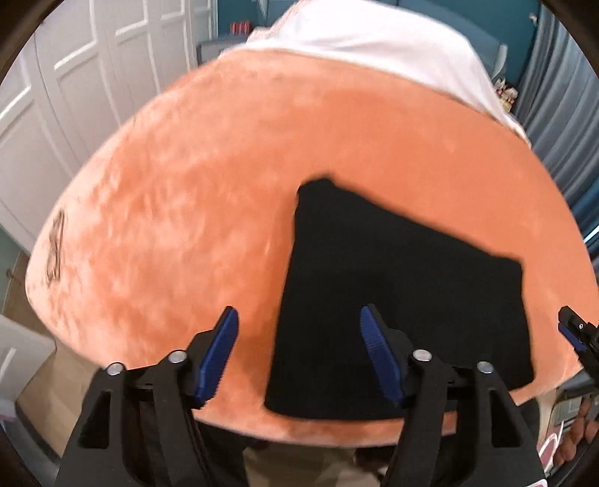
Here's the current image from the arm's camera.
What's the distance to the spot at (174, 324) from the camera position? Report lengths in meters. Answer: 0.196 m
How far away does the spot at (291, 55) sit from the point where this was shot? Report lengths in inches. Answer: 29.1 in
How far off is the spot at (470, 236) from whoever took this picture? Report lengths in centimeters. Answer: 29.6 cm
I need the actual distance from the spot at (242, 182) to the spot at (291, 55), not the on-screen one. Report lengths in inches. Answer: 34.5 in
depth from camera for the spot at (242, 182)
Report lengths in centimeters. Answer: 30.0 cm
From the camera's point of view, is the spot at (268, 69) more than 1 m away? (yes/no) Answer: No
